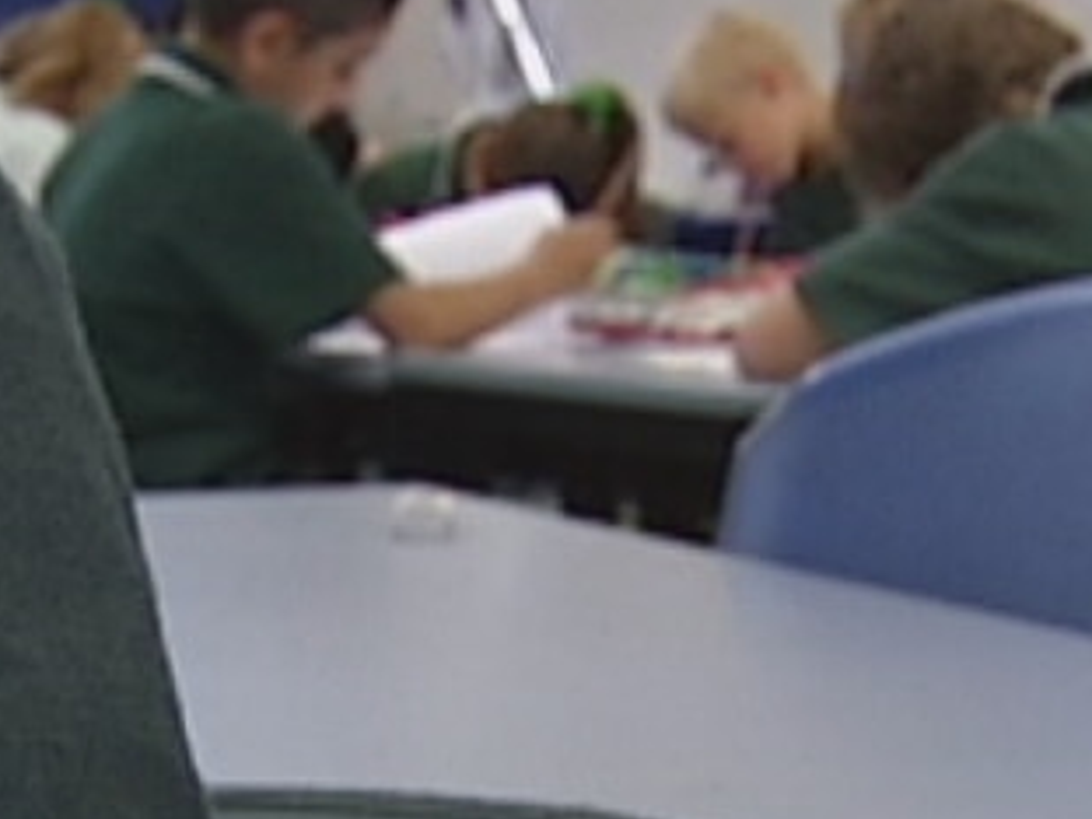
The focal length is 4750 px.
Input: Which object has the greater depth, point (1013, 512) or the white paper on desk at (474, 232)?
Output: the white paper on desk at (474, 232)
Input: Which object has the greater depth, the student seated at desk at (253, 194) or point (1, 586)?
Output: the student seated at desk at (253, 194)
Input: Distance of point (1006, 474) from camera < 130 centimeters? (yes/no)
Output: No
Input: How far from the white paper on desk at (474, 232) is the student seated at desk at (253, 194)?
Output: Best guess: 54.7 centimeters.
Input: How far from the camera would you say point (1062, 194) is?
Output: Close to 383.0 centimeters.
